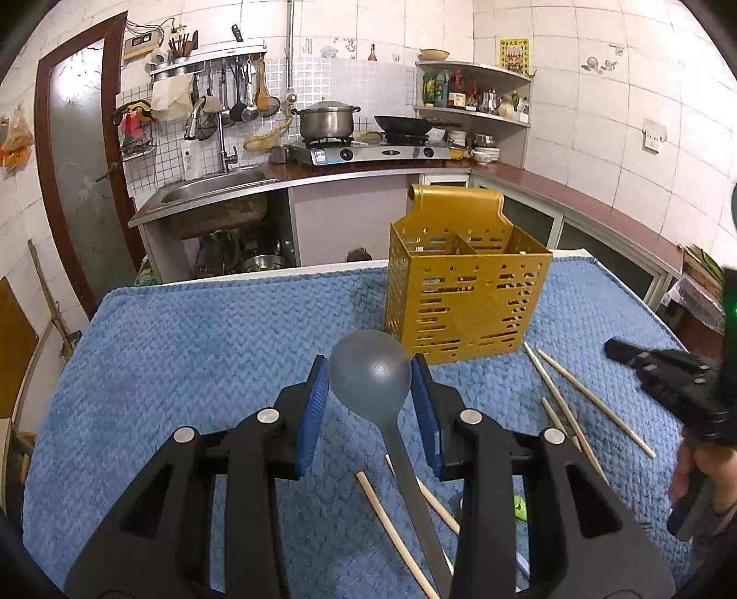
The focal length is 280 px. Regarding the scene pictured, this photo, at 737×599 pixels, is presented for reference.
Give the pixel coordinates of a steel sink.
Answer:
[217, 184]

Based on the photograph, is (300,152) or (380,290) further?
(300,152)

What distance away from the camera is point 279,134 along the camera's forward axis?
1.280 metres

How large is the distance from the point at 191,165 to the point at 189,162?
0.067 feet

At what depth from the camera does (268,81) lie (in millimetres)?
1093

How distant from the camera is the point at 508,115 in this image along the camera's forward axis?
1.316 metres

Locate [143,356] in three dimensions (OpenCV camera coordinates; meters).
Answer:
(-0.287, 0.081, 0.273)

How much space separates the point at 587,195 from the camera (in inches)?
46.63

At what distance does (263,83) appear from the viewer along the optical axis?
41.88 inches

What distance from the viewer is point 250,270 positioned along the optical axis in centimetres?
124.5

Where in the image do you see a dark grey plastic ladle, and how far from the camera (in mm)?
(373, 373), 117 mm

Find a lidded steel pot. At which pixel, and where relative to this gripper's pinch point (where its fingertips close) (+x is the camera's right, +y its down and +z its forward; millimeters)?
(327, 120), offset (-171, -772, 913)

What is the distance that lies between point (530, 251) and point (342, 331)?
0.762ft

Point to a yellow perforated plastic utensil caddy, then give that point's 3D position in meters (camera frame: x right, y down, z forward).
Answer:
(465, 295), at (0.087, 0.002, 0.244)

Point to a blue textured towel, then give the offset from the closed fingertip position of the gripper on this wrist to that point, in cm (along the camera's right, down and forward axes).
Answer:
[207,350], offset (-19.0, 3.3, 16.5)

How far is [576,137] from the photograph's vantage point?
3.654 ft

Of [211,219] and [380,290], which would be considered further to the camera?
[211,219]

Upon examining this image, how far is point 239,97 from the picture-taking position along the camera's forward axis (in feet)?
3.363

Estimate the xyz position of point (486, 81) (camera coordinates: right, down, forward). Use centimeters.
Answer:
(78.9, -141.8, 138.4)

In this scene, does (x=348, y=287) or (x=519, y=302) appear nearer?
(x=519, y=302)

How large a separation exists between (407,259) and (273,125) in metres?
1.429

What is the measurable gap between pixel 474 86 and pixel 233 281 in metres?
1.894
